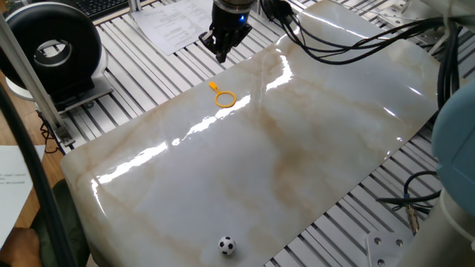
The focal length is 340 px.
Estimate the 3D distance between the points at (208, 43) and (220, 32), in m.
0.03
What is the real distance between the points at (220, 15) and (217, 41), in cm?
9.0
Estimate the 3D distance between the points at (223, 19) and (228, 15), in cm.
1.6
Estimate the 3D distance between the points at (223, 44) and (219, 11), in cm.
8.8
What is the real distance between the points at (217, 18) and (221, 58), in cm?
12.7
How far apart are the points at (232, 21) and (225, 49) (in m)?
0.11
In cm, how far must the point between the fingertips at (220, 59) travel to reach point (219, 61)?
0.9
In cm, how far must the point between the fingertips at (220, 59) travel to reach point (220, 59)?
1.4
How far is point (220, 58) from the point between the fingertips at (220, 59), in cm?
1.5
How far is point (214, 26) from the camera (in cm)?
69.3
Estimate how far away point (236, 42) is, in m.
0.77
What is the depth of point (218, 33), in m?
0.71
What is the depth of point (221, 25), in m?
0.68
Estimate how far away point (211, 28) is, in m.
0.70
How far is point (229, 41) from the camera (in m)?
0.75
